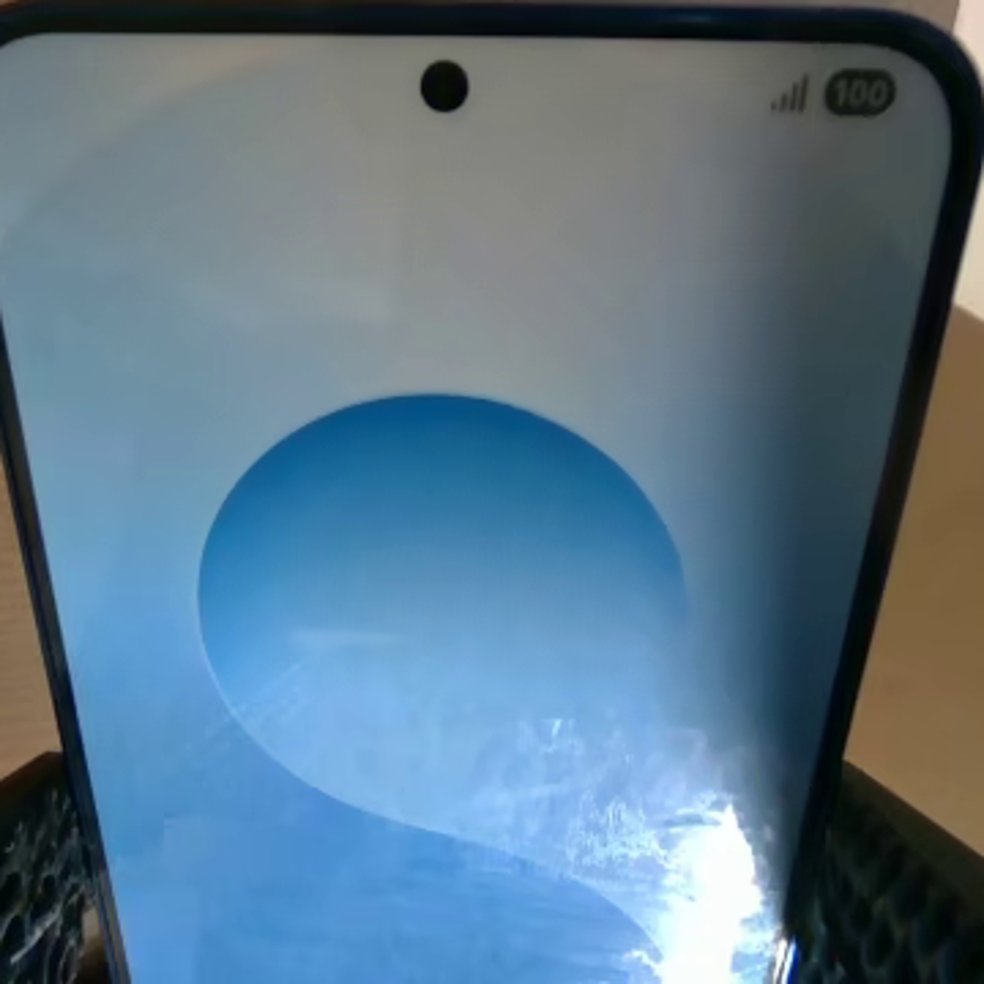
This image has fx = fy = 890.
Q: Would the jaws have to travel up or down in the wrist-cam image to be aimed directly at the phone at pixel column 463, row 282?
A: up
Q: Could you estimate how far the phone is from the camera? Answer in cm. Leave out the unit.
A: 7.1
